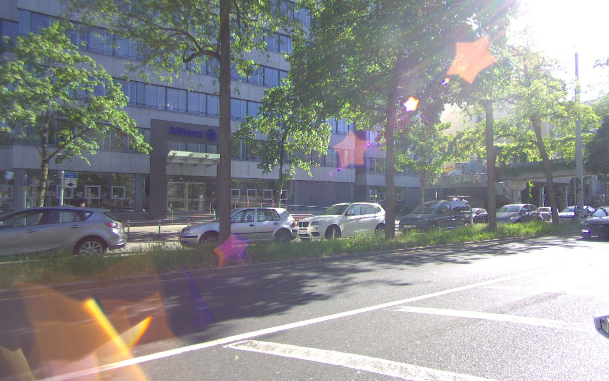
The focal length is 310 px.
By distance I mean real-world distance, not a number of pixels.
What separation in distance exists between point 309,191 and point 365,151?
1272 cm

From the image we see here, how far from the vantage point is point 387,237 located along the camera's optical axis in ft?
36.2

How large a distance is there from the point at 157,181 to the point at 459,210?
68.9 feet

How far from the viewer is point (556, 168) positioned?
33.8 meters

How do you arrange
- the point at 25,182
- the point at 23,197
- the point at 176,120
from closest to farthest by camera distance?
the point at 25,182 < the point at 23,197 < the point at 176,120

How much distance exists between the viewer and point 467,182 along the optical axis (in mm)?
32555

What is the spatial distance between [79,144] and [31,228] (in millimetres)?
15206

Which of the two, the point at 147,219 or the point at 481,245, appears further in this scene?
the point at 147,219

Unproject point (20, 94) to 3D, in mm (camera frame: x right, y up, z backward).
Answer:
(-13843, 4549, -15075)

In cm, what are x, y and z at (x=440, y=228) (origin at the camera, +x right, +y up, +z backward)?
(584, -151, -1366)

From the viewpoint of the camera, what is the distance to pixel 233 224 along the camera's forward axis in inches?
406

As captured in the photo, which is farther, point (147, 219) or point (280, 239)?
point (147, 219)

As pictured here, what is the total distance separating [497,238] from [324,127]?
43.3 feet

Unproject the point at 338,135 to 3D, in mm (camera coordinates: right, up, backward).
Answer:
(3752, 6481, -36789)

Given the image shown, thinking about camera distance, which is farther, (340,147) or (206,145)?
(340,147)

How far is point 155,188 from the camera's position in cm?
2390

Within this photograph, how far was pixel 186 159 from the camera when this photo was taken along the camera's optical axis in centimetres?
2514

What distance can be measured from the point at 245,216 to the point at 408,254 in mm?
5956

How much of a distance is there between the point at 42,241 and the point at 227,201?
15.0 feet

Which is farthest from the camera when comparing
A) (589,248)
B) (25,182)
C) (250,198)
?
(250,198)

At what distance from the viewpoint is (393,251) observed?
9.90 meters

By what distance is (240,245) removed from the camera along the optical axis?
9.13 meters

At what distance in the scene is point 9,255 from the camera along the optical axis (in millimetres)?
6180
